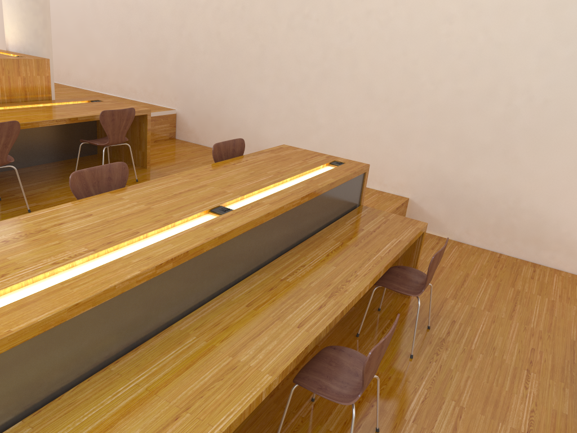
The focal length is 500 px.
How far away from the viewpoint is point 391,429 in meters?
2.49

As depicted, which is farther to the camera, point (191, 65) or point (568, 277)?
point (191, 65)

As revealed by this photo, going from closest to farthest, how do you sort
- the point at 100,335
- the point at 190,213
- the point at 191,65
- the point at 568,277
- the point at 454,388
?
the point at 100,335 < the point at 190,213 < the point at 454,388 < the point at 568,277 < the point at 191,65

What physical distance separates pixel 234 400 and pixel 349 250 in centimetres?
147

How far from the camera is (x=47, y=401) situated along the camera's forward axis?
162 cm

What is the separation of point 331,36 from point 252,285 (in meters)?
3.50

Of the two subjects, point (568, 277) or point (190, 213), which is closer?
point (190, 213)

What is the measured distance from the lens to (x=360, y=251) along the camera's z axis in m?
3.01

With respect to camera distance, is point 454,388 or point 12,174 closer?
point 454,388

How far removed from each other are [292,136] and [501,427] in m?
3.81

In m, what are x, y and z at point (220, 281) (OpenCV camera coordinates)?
(-0.32, 0.31, 2.35)

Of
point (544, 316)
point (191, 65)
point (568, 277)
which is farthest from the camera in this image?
point (191, 65)

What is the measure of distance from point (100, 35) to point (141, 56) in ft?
2.51

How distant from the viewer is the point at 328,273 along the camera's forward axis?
2689 mm

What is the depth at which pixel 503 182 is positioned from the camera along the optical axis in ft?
15.3

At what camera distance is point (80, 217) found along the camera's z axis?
2237 millimetres

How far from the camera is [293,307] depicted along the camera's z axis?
2.32 metres

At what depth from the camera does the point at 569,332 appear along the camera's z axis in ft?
11.7

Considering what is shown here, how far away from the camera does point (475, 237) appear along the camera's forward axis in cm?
493

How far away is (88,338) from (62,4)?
6.66 metres

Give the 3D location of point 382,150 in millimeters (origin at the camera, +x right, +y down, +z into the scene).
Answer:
(977, -680, 5174)

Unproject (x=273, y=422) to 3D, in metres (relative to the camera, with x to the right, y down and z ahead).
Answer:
(-0.08, 1.01, 2.45)

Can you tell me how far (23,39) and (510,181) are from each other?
4.91m
